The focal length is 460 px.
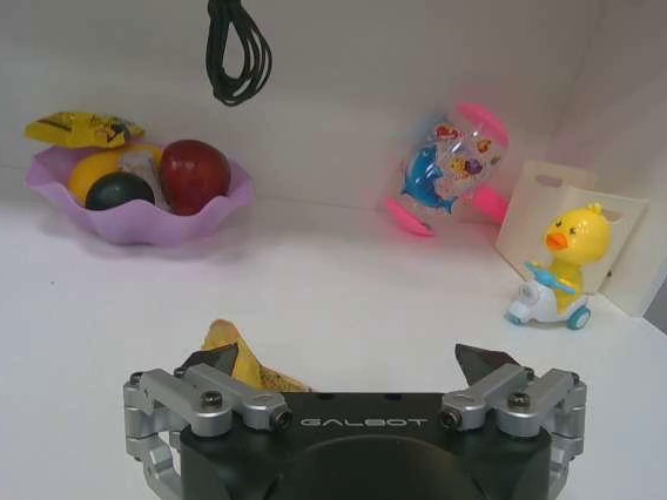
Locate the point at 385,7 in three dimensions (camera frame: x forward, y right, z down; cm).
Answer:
(53.9, 6.2, -28.7)

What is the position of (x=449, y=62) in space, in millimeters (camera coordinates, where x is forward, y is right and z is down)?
(581, 147, -238)

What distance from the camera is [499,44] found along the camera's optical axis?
1.905 feet

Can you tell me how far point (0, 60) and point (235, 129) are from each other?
26.2 cm

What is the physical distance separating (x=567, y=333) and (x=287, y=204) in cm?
35.8

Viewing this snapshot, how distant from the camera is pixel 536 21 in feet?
1.893

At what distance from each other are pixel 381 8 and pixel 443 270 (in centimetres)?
31.6

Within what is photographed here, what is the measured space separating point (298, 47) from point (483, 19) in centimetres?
23.1

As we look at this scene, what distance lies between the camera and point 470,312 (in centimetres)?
44.6

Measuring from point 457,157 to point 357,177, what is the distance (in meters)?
0.142

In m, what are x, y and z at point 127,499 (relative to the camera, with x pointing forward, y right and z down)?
(0.218, -0.099, 0.121)

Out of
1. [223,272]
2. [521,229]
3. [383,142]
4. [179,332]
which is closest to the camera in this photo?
[179,332]

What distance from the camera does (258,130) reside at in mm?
578

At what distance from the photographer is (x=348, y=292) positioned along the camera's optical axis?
435 millimetres

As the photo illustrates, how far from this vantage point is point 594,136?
58.4cm

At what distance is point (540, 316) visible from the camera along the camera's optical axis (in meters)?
0.436

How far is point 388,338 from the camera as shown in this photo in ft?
1.251

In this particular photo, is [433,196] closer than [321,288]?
No

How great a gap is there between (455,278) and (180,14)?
1.390ft

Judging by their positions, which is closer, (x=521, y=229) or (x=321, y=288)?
(x=321, y=288)

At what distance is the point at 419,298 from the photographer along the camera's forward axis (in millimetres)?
452

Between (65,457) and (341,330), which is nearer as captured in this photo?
(65,457)

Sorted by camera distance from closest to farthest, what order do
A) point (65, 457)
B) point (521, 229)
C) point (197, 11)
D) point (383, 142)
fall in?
1. point (65, 457)
2. point (197, 11)
3. point (521, 229)
4. point (383, 142)
